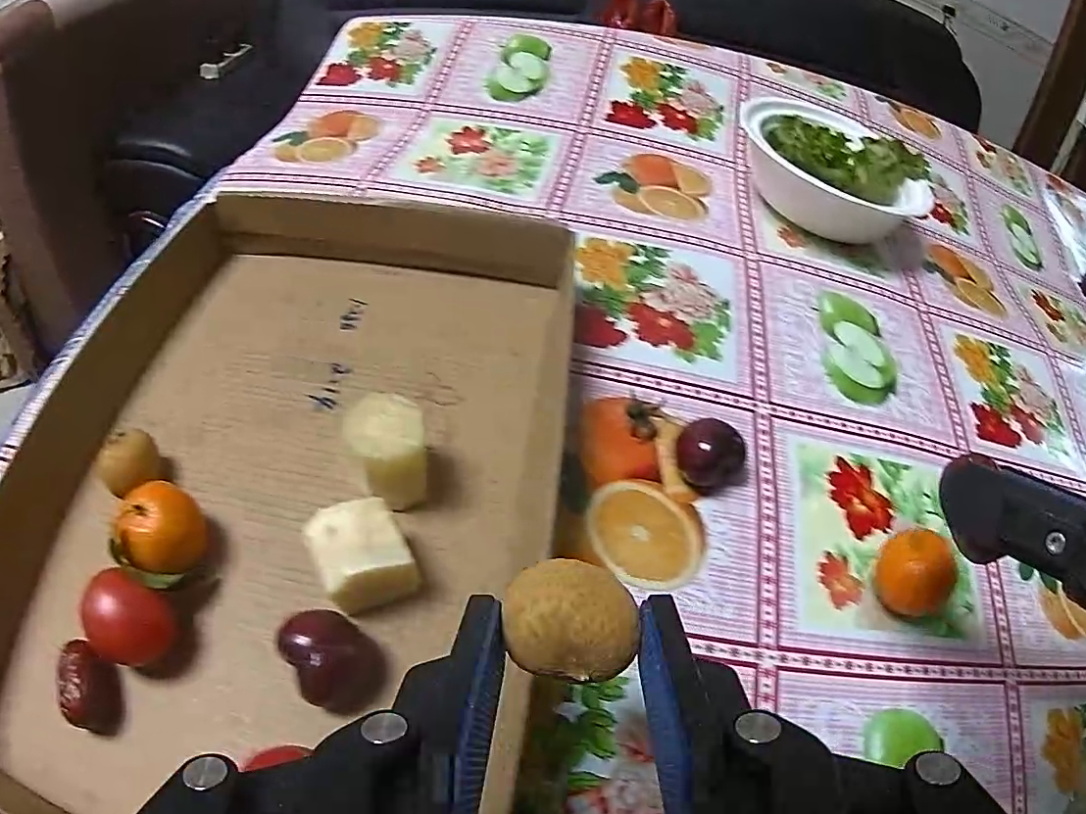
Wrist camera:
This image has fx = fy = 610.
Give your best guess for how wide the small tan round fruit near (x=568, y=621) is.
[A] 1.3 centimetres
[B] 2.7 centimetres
[B]
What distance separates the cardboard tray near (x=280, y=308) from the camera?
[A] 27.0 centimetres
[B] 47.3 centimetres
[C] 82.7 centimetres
[A]
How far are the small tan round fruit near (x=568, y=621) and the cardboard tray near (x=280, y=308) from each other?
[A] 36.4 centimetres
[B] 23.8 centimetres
[B]
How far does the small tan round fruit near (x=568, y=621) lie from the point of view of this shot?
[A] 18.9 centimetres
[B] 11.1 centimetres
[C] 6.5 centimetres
[B]
